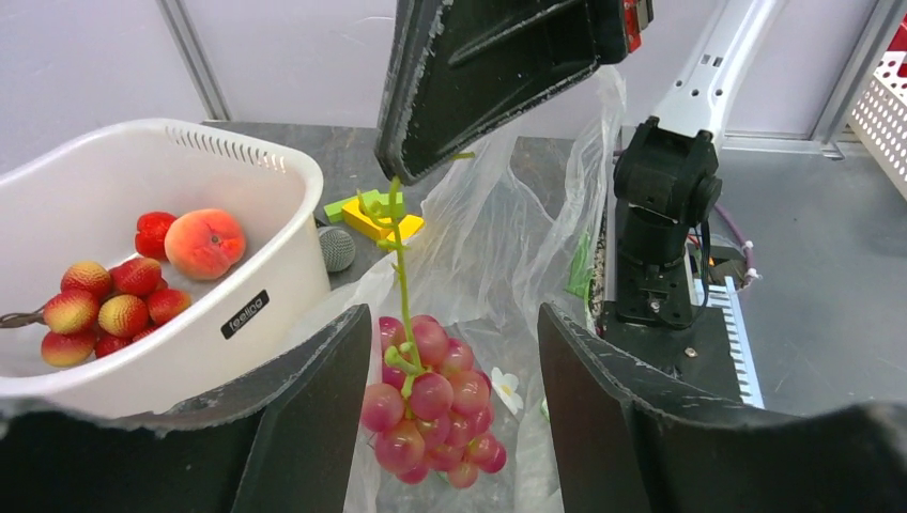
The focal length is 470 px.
[request] Should the hand be moved left or right to match up with the red fruit near (137, 275)? Answer in JSON.
[reply] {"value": "left"}
[request] How far from the tips of my gripper is the orange-pink peach near (205, 237)? (Unit: m) No need to be exact. Answer in JSON.
[reply] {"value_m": 0.44}
[request] Tell me how far into the scene the plastic bag near (492, 250) sits, measured from the camera. (Unit: m) No need to be exact. Answer in JSON.
[reply] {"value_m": 0.35}
[request] In the direction the gripper is pointing, how far off is the orange-red fruit near (71, 309)? (Unit: m) No need to be exact. Answer in JSON.
[reply] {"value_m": 0.13}
[request] How far do I need to slide sideways to line up with the orange-red fruit near (71, 309)? (Unit: m) No need to be exact. Answer in JSON. Count right as positive.
[reply] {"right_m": -0.32}
[request] Do I correct left or right to get aligned with the plastic bag near (492, 250)? Answer in JSON.
[reply] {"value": "right"}
[request] the depth at the red fruit near (137, 275)? (Unit: m) No need to be exact. Answer in JSON.
[reply] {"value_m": 0.43}
